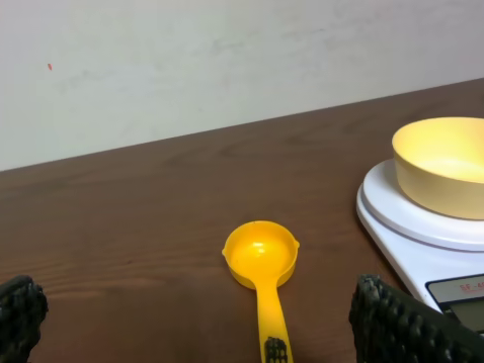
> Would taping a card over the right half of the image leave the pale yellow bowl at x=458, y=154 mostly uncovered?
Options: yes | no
no
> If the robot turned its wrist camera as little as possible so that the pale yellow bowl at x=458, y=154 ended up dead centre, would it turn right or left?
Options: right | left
right
